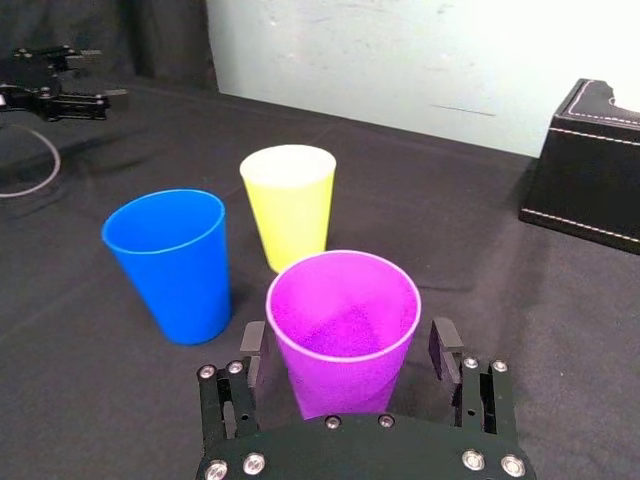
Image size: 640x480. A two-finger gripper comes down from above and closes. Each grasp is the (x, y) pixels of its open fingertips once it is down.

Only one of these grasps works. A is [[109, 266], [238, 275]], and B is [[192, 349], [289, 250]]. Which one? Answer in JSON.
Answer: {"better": "A", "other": "misses"}

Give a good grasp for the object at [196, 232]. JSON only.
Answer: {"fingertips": [[101, 284], [248, 241]]}

